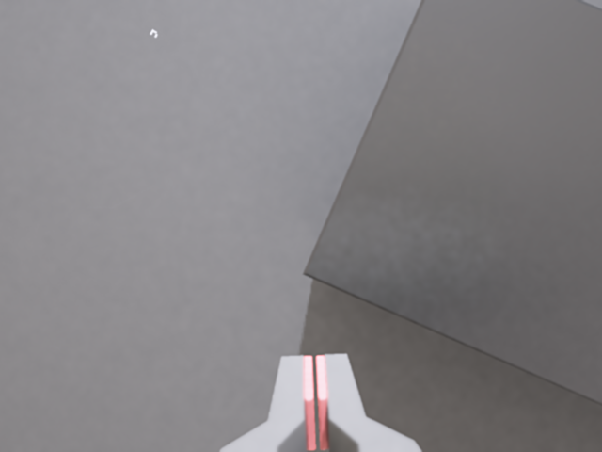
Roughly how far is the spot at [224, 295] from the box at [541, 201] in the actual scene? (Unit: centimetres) About 11.6 cm.
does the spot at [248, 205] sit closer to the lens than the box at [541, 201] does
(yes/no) no
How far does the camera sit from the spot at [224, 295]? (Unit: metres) About 0.215 m from the camera.
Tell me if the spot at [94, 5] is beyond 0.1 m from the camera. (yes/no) yes
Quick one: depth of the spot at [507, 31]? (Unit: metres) Maybe 0.139 m.
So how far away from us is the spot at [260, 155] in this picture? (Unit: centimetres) Depth: 20.7 cm.
